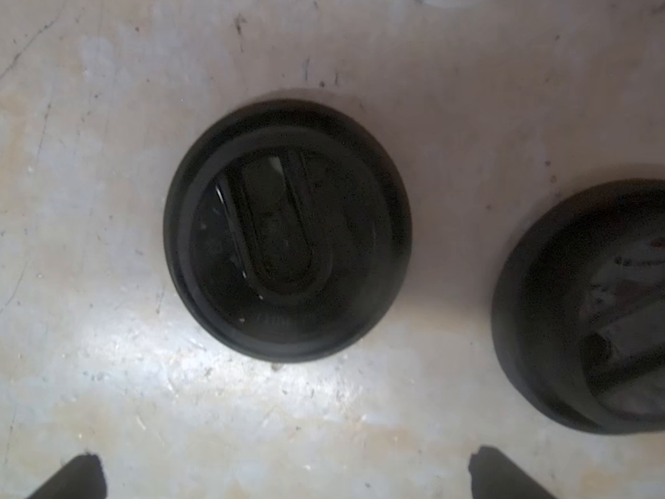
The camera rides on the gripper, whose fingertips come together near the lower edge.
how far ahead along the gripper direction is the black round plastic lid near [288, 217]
Something like 6.2cm.
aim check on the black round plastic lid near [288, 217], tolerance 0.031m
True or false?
False.
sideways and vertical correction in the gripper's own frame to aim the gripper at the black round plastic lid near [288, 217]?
You'd move 0.1cm to the right and 4.3cm up.
